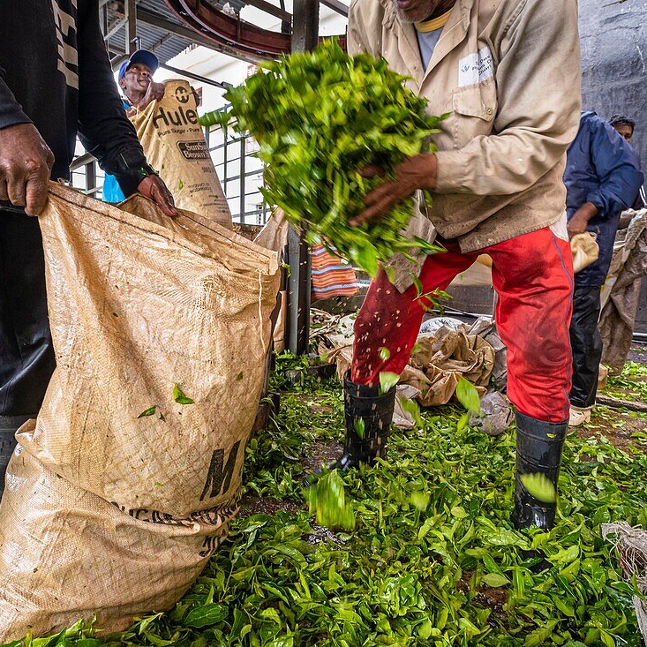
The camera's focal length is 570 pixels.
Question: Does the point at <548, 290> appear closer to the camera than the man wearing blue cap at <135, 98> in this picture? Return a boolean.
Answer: True

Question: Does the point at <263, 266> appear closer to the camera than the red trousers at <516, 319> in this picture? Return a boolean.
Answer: True

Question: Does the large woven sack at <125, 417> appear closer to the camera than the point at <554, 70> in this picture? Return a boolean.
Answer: True

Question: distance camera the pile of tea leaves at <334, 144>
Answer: Approximately 3.9 ft

